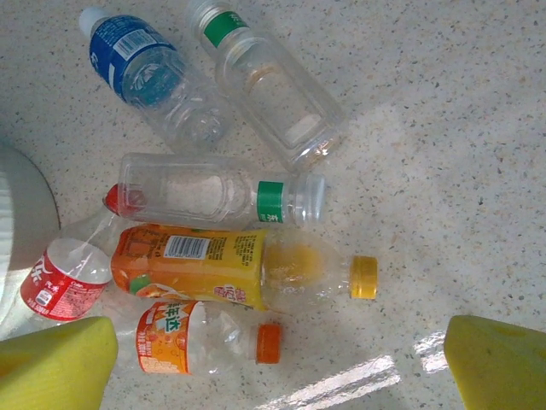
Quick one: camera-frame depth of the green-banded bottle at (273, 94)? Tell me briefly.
About 9.5in.
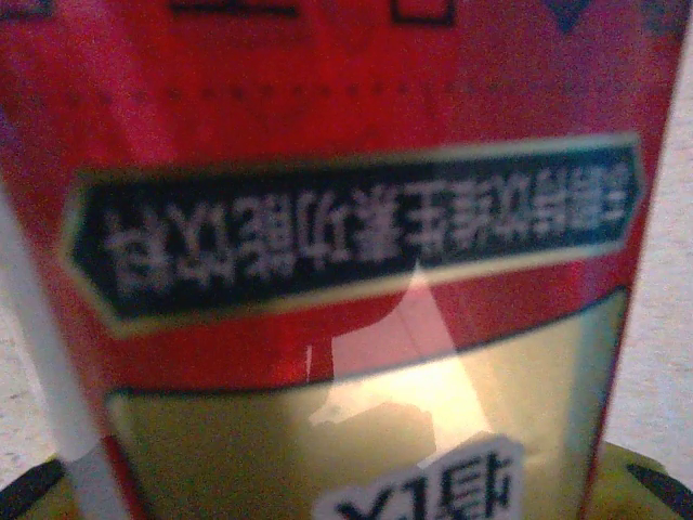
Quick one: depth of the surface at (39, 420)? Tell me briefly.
About 4.5in.
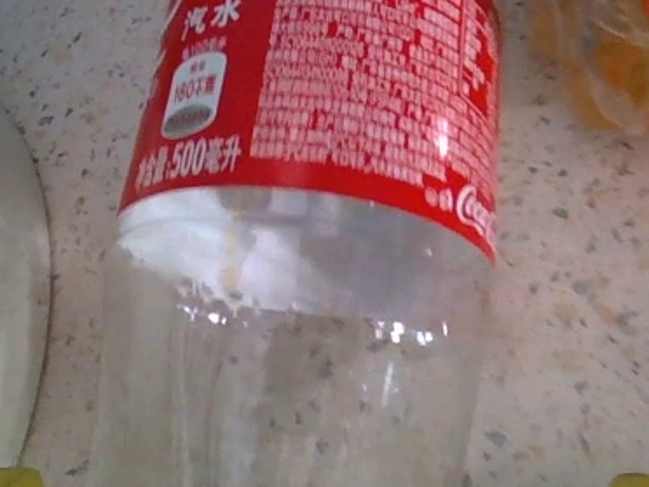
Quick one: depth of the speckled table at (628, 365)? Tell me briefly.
About 4.8in.
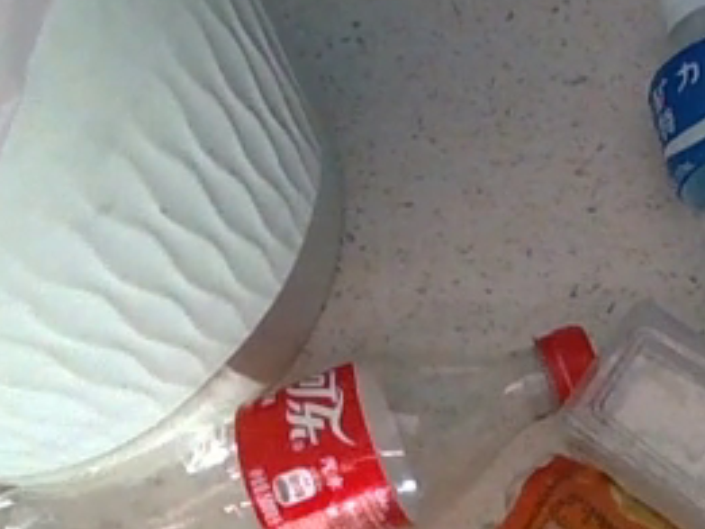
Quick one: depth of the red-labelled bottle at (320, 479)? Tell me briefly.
About 14.2in.
